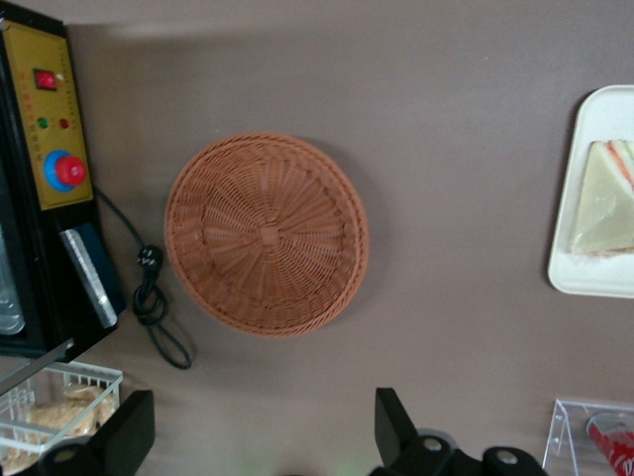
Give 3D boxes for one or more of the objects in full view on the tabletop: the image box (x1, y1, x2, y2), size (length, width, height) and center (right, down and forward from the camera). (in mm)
1. brown wicker basket: [165, 133, 369, 337]; [282, 281, 56]; [-71, -3, 555] mm

